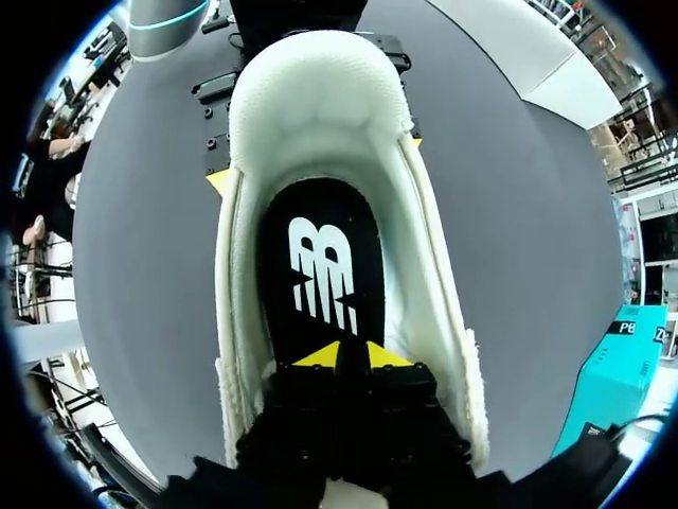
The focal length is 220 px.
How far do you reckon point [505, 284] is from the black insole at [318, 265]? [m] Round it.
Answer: Around 0.16 m, point to point.
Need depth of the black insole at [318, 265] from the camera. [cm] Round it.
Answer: It's roughly 11 cm from the lens.
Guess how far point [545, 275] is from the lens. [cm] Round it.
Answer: 16 cm.
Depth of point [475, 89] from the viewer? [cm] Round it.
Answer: 17 cm or so.
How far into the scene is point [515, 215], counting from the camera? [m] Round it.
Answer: Somewhere near 0.16 m.
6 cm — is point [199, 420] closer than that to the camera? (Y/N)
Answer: N
